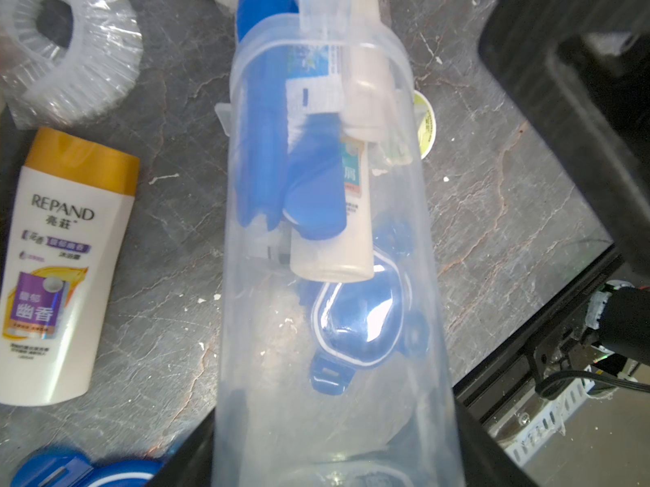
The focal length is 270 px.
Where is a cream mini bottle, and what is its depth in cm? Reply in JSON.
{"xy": [77, 176], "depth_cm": 12.0}
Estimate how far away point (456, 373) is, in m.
0.241
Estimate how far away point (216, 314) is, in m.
0.170
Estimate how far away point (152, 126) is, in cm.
14.6
